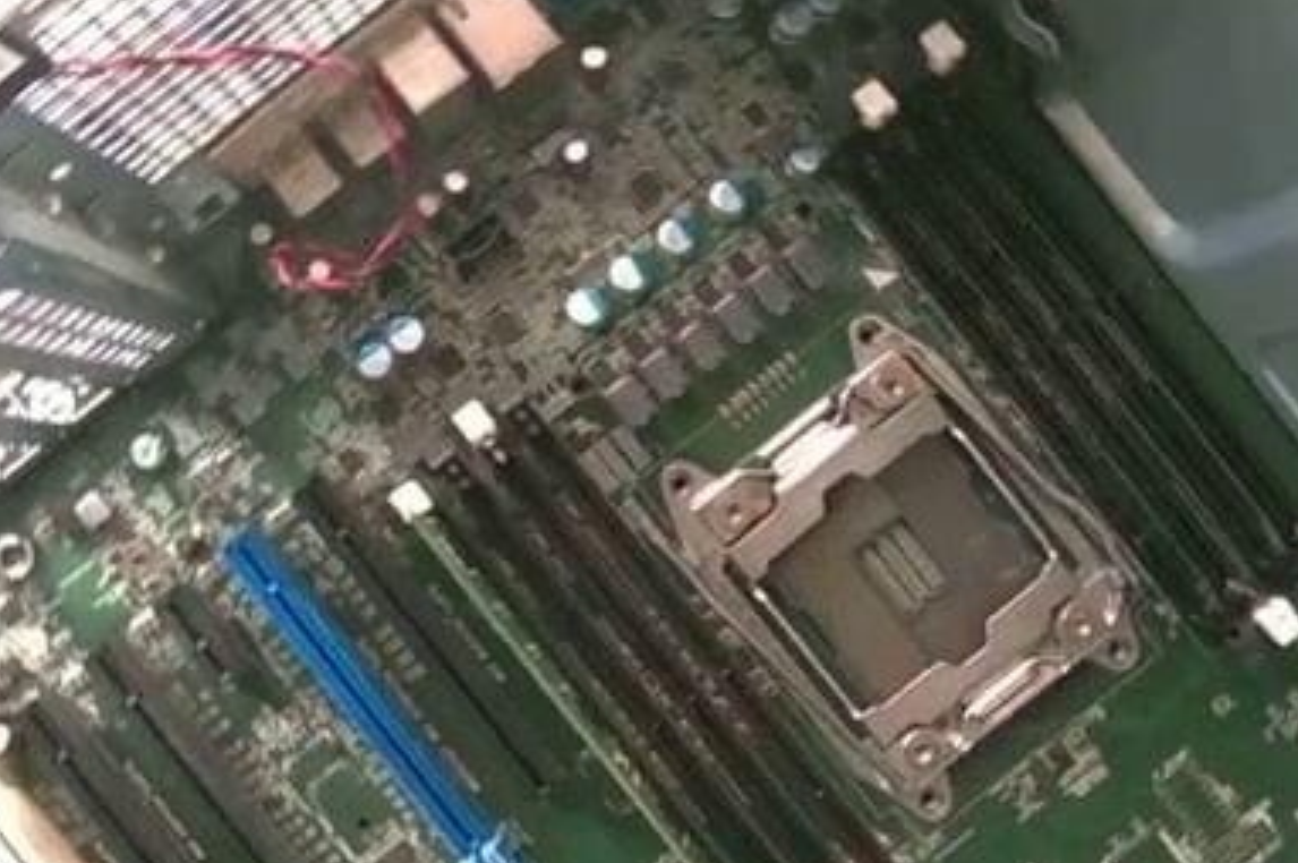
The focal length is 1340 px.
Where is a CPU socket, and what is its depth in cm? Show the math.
Position in the image: (898, 552)
Edge pixels: (792, 421), (1025, 704)
Apparent span = sqrt((1025 - 792)**2 + (704 - 421)**2) = 367 px
Physical span ~ 8.5 cm
Depth = focal length * physical span / apparent span = 1340 * 8.5 / 367 = 31.0 cm
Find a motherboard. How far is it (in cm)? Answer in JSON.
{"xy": [756, 572], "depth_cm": 30.6}
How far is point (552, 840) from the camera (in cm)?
31.4
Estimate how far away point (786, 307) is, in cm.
30.8
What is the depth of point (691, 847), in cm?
29.7
